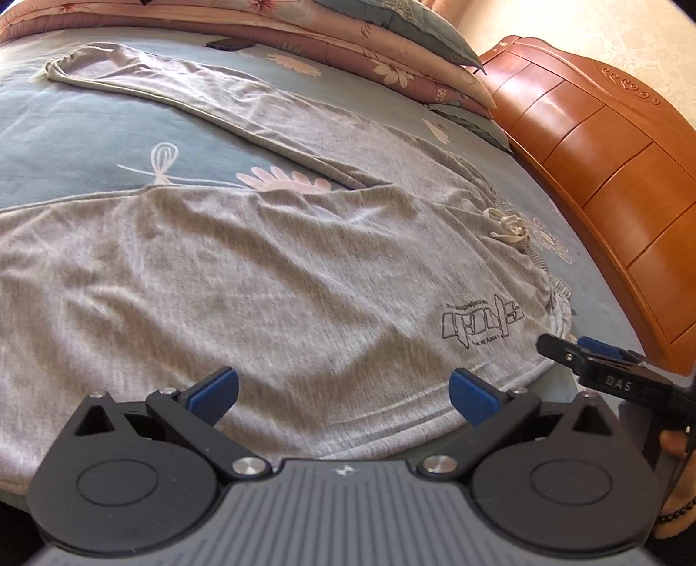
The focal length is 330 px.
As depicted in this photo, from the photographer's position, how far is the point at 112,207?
191mm

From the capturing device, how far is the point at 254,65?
1.728 feet

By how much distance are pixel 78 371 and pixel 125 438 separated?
0.11m

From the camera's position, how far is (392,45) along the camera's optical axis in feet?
2.58

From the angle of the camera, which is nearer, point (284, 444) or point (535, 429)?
point (535, 429)

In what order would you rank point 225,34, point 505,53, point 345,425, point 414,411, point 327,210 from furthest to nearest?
point 505,53 > point 225,34 > point 327,210 > point 414,411 > point 345,425

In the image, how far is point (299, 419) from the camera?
175mm

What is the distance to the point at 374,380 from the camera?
21.1 centimetres

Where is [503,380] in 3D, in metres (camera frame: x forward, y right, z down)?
(0.259, 0.142, 0.077)

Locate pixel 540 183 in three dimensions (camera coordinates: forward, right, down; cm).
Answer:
(95.0, 69.1, -39.2)

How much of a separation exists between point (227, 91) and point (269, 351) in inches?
16.07

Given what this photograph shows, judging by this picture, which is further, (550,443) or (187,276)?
(187,276)

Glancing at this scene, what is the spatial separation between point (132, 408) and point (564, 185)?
1.20 m

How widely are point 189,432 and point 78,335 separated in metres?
0.13

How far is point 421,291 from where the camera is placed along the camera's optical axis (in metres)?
0.28

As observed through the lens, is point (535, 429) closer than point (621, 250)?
Yes

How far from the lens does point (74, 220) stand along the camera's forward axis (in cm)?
17.0

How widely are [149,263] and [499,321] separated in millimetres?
321

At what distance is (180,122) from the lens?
0.981ft

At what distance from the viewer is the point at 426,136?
63.4 centimetres

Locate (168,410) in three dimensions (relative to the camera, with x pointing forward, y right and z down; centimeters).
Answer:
(7.8, -5.0, 3.3)

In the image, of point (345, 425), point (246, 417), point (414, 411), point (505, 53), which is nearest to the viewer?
point (246, 417)

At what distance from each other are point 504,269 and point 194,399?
14.81 inches
